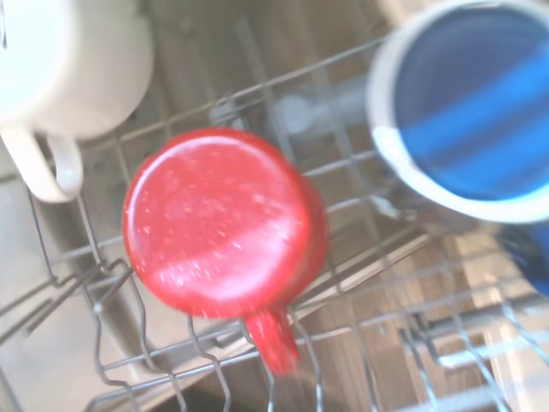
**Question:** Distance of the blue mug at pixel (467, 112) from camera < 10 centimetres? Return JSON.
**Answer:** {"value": false}

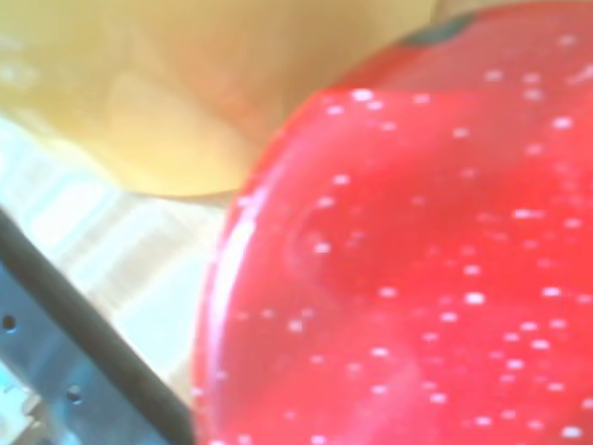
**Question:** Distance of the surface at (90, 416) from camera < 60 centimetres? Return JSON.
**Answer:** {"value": true}

